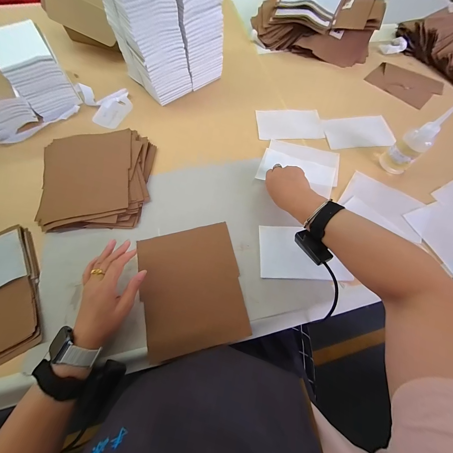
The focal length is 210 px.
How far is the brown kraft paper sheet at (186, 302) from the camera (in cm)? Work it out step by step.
Edge pixels: (176, 232), (201, 350)
Actual size: about 22.7 cm
Size in pixels = sqrt((201 - 176)^2 + (350 - 232)^2) = 121 px
Distance from the camera = focal length * actual size / size in pixels = 210 * 22.7 / 121 = 39.4 cm
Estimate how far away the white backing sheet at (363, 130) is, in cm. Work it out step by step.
Edge pixels: (324, 134), (391, 130)
Actual size: about 17.8 cm
Size in pixels = sqrt((391 - 324)^2 + (134 - 130)^2) = 67 px
Distance from the camera = focal length * actual size / size in pixels = 210 * 17.8 / 67 = 55.8 cm
